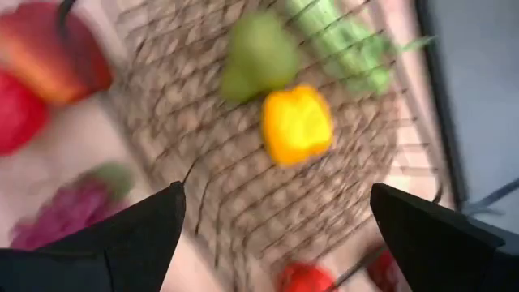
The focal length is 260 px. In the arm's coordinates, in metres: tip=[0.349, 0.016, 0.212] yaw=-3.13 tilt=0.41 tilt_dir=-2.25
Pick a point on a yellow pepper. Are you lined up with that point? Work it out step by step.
Yellow pepper: at (296, 118)
Spot straight below the gripper: (219, 156)
Error right in the picture ≈ 0.065 m
Error up in the picture ≈ 0.040 m
Picture right, in the arm's axes = (cos(yaw), sin(yaw)) = (cos(-3.13), sin(-3.13)) = (-1.000, -0.012)
Picture up, in the arm's axes = (-sin(yaw), cos(yaw)) = (0.012, -1.000)
Move = error right · picture right + error up · picture up = 0.065 · (-1.000, -0.012) + 0.040 · (0.012, -1.000) = (-0.065, -0.041) m
Target = tip + move = (0.349, 0.016) + (-0.065, -0.041) = (0.284, -0.025) m
Length of the move = √((-0.065)² + (-0.041)²) = 0.077 m
Lined up (within 0.02 m)? 0.077 ≥ 0.02, so no
